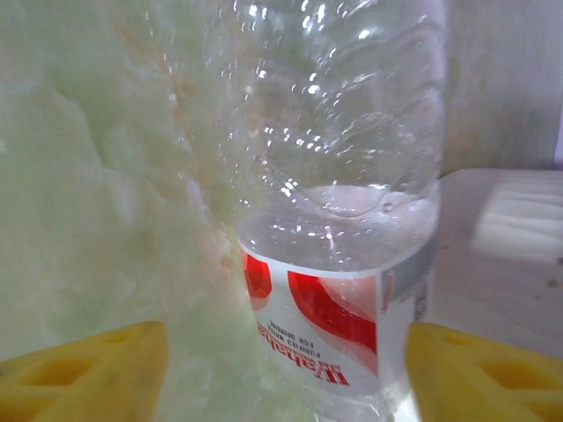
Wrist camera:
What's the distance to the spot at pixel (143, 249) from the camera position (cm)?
11.7
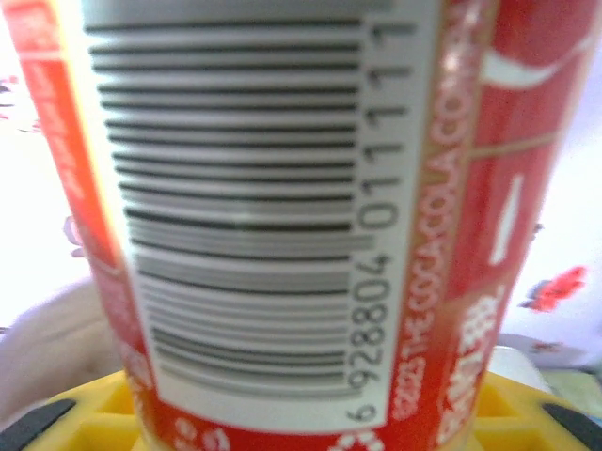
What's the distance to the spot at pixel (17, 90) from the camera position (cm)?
34.4
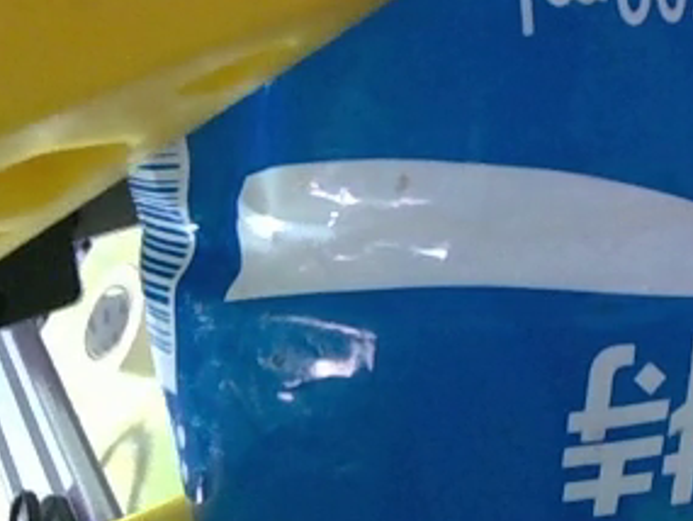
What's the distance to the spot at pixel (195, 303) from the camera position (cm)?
7.0
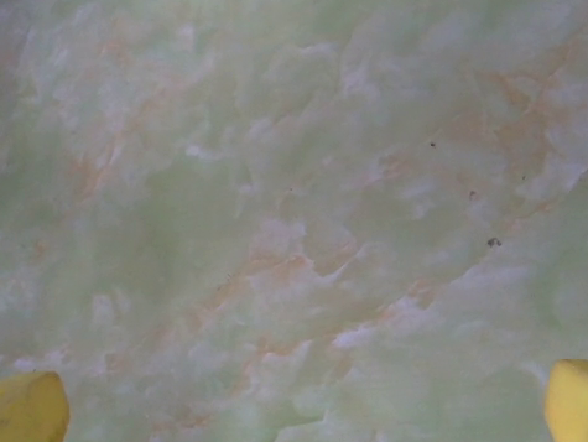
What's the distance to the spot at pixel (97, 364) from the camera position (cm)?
22.9
